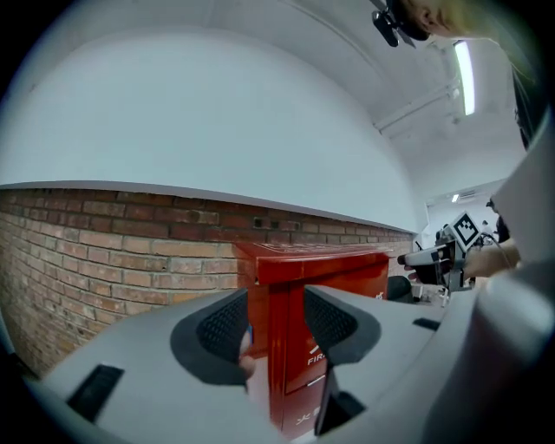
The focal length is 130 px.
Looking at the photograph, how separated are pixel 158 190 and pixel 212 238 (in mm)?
237

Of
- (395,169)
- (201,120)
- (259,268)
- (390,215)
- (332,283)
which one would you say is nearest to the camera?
(259,268)

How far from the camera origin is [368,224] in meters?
0.797

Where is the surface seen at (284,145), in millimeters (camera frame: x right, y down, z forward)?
(28, -308, 480)

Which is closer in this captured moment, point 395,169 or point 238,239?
point 238,239

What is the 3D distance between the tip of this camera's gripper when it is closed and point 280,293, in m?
0.031

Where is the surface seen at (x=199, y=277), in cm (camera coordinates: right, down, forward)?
(-27.4, 19.5, 39.4)

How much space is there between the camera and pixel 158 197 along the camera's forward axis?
361mm

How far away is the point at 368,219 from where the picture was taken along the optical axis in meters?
0.728

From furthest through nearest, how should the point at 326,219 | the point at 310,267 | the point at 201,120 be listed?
the point at 326,219
the point at 201,120
the point at 310,267

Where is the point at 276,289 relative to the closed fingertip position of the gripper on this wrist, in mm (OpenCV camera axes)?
(-10, 18, 19)

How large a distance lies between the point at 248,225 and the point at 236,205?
9.1 centimetres

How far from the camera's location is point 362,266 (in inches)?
7.76

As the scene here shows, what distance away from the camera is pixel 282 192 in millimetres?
443

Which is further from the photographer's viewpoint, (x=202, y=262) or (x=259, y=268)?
(x=202, y=262)

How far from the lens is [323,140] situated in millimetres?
610

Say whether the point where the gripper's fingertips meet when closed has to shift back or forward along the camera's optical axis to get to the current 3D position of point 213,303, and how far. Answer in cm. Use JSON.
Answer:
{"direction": "back", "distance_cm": 3.2}

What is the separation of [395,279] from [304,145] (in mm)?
1103

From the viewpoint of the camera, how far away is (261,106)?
457mm

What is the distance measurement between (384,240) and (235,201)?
1.399 m

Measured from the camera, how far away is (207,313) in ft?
0.213

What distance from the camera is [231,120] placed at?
0.386m

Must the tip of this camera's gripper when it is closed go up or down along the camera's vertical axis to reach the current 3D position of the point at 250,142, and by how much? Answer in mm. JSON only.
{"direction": "up", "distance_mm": 330}

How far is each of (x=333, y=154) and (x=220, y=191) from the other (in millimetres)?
609

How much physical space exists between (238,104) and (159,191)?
44.0 centimetres

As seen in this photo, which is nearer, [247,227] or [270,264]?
[270,264]

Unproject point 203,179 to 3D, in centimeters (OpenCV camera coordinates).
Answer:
(-20.9, -11.8, 32.9)
